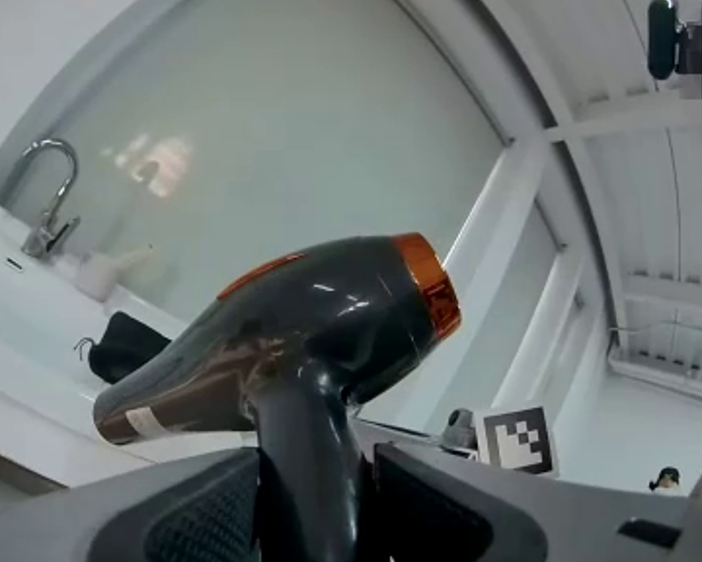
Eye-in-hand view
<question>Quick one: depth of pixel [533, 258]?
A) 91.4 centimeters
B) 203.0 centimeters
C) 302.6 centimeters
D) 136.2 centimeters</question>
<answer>B) 203.0 centimeters</answer>
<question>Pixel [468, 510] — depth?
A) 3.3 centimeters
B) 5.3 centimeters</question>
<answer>B) 5.3 centimeters</answer>
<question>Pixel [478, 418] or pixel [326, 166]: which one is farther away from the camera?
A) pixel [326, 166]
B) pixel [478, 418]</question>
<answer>A) pixel [326, 166]</answer>
